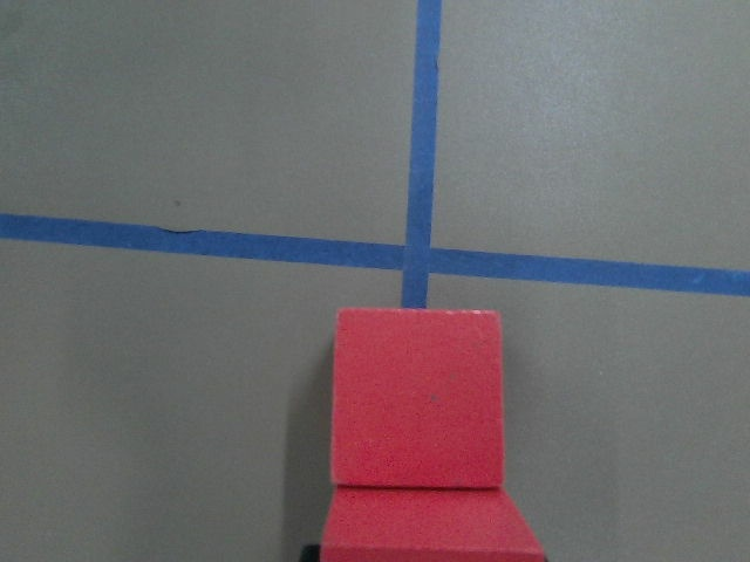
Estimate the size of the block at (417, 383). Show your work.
Real size ≈ 5.0 cm
Edges: (417, 309), (417, 486)
Size in the image = 486 - 309 = 177 px
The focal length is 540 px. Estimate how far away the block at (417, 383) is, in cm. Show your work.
Depth = focal length × real size / size in the image = 540 × 5.0 / 177 = 15.3 cm
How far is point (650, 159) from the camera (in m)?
0.22
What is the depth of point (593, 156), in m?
0.22
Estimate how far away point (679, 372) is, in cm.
20.7
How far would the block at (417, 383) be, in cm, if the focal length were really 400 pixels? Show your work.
Depth = focal length × real size / size in the image = 400 × 5.0 / 177 = 11.3 cm
